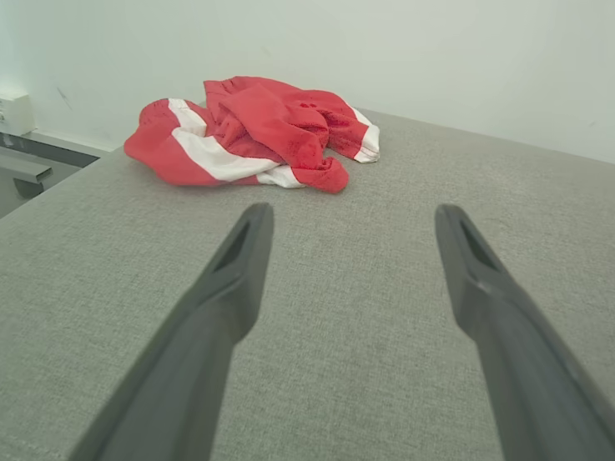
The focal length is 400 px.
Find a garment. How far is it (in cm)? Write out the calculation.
Position in the image: (252, 139)
Opposite edges: (138, 126), (378, 139)
Size in the image = √((378 − 138)² + (139 − 126)²) = 240 px
True size ≈ 21.8 cm
Distance from the camera = focal length × true size ÷ size in the image = 400 × 21.8 ÷ 240 = 36.3 cm
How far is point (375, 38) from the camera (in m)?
0.662
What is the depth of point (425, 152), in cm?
42.3
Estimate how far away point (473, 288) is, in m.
0.079
